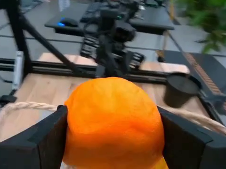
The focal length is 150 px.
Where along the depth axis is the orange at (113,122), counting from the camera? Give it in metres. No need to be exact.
About 0.08 metres from the camera.

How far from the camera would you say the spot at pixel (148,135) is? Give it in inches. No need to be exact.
Estimated at 3 inches.

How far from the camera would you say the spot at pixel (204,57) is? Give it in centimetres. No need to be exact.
Around 282 centimetres.

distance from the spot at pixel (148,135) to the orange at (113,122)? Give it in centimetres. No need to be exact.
Straight line: 2 centimetres.

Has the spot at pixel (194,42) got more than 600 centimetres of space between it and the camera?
no

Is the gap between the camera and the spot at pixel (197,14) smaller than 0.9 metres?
yes

